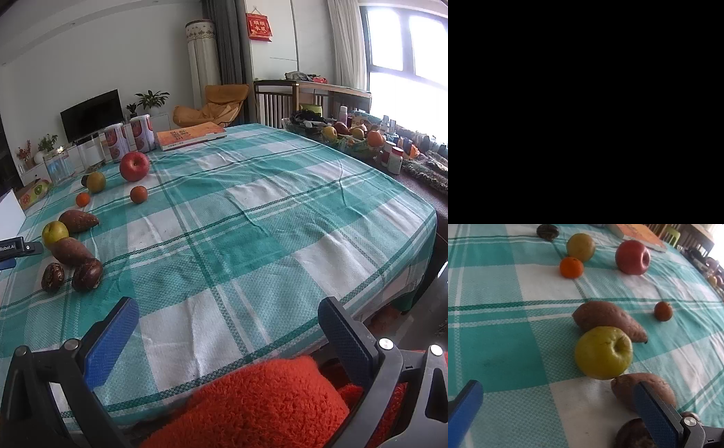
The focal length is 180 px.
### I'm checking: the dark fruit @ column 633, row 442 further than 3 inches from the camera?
yes

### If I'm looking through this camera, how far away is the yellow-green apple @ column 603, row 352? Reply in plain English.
The estimated depth of the yellow-green apple @ column 603, row 352 from the camera is 5.7 inches.

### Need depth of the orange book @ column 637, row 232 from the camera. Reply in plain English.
The orange book @ column 637, row 232 sits 19.3 inches from the camera.

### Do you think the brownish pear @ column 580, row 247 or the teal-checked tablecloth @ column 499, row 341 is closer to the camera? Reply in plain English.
Looking at the brownish pear @ column 580, row 247 and the teal-checked tablecloth @ column 499, row 341, what sits nearer the lens is the teal-checked tablecloth.

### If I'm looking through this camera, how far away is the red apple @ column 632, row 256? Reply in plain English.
The red apple @ column 632, row 256 lies at roughly 11.5 inches from the camera.

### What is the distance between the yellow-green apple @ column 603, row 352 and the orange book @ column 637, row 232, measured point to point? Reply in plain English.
The yellow-green apple @ column 603, row 352 and the orange book @ column 637, row 232 sit about 19.8 inches from each other.

